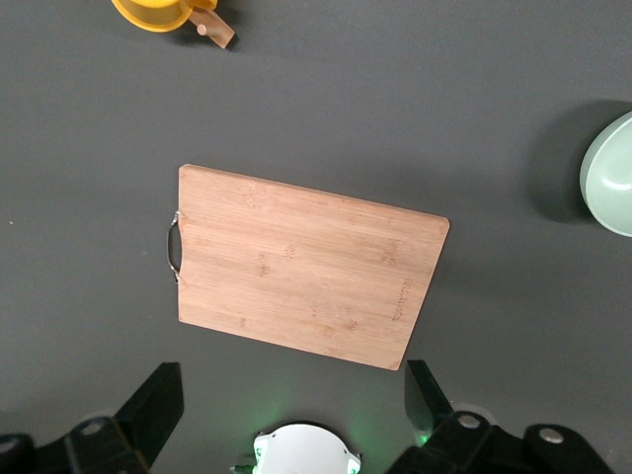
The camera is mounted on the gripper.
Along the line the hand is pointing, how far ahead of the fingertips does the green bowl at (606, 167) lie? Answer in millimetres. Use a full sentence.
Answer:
The forward offset of the green bowl from the gripper's fingertips along the gripper's pointing direction is 245 millimeters.
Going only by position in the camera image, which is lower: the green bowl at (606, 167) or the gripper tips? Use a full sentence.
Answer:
In the camera image, the gripper tips appear lower than the green bowl at (606, 167).
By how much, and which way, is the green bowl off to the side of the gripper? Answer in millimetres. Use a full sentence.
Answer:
The sideways correction needed to align the end effector with the green bowl is 311 millimeters right.
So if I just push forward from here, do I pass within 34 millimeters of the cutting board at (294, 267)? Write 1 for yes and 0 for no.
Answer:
1
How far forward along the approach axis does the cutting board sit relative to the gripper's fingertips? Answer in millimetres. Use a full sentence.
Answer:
Along where the gripper points, the separation between its tips and the cutting board is 336 millimeters.
